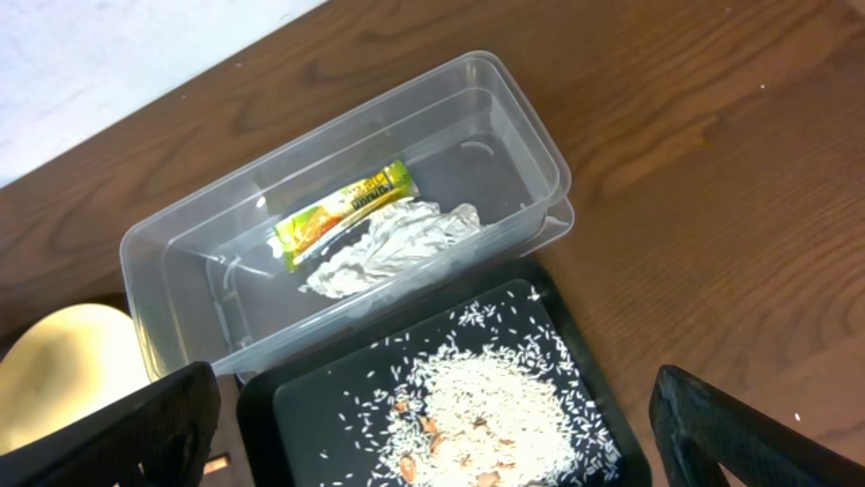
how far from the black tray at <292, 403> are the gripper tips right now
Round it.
32 centimeters
